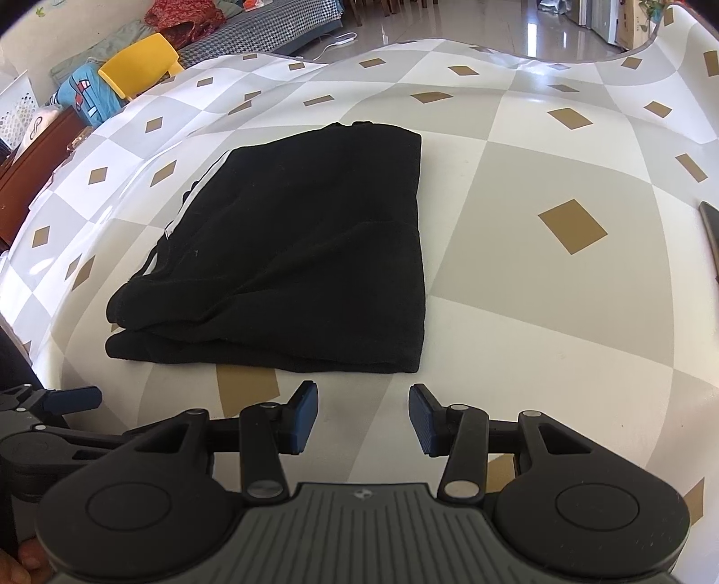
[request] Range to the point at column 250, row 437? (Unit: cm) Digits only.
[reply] 7.7
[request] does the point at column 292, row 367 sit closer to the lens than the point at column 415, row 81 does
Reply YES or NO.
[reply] YES
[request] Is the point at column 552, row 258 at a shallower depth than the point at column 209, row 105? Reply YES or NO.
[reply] YES
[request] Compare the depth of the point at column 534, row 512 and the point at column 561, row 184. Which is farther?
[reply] point at column 561, row 184
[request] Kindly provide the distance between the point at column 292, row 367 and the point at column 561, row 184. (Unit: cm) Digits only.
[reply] 25.8
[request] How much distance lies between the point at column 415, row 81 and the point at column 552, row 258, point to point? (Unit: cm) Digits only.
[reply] 40.1
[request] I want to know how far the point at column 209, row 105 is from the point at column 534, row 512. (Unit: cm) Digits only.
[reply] 91.2
